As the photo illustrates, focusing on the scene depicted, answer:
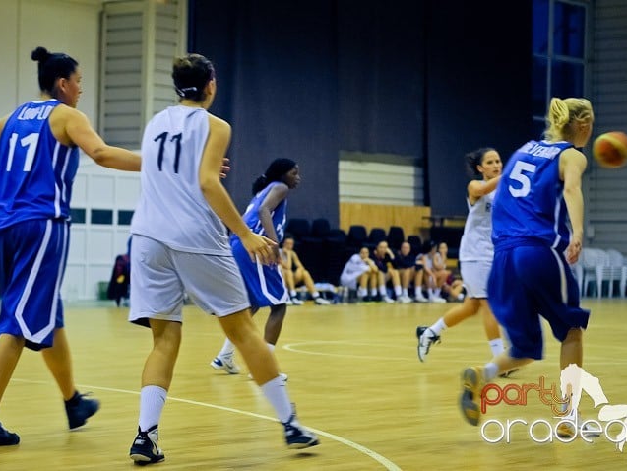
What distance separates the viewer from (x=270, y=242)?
5.27 meters

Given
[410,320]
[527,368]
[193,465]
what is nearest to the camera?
[193,465]

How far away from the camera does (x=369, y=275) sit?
21313 mm

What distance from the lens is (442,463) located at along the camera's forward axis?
15.4 ft

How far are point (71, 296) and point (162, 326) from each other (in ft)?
49.3

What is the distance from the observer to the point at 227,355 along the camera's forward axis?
8.29 m

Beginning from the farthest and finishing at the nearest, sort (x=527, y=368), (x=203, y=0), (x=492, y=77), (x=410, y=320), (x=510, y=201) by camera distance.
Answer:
(x=492, y=77) > (x=203, y=0) > (x=410, y=320) > (x=527, y=368) > (x=510, y=201)

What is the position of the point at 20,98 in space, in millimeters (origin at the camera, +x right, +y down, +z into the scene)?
(-4988, -2335, 19232)

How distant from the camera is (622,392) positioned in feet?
23.8

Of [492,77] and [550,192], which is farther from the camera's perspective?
[492,77]

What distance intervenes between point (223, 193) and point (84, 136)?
811 mm

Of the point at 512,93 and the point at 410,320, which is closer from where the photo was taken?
the point at 410,320

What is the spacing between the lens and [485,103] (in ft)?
85.3

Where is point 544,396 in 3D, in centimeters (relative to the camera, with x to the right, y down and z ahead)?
(140, 97, 687)

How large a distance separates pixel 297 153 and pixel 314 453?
17.5m

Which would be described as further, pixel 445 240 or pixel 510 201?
pixel 445 240

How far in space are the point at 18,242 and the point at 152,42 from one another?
50.3 ft

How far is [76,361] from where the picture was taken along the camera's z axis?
30.4 ft

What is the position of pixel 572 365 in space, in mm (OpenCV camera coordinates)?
(1231, 615, 5412)

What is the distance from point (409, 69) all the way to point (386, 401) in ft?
60.2

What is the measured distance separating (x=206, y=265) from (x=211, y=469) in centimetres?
84

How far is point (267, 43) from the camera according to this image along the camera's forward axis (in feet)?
71.1

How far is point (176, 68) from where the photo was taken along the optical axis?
15.8ft
